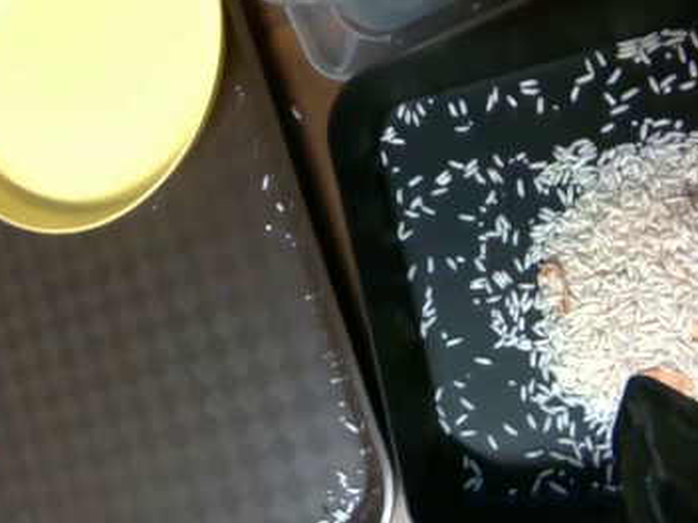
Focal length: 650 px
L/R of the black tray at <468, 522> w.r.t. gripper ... right
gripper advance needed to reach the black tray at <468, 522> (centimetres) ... 10.6
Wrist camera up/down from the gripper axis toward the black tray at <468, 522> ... down
